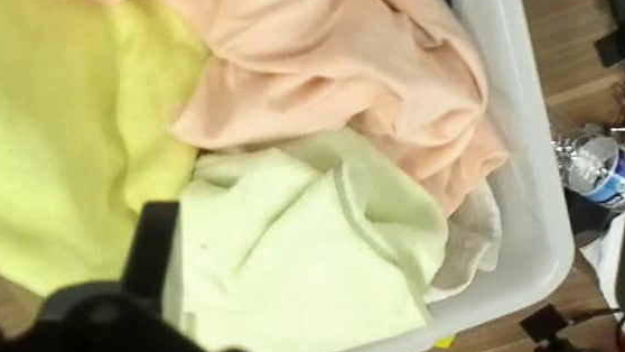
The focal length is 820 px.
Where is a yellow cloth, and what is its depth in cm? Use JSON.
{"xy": [31, 123], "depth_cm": 38.8}
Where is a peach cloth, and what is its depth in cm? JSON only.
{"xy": [302, 11], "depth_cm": 40.5}
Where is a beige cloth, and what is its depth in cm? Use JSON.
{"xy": [474, 238], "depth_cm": 51.6}
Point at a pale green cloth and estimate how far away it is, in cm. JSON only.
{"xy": [302, 259], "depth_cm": 42.5}
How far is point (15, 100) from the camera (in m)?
0.384
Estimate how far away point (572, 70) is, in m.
0.841
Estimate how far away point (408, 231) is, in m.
0.434
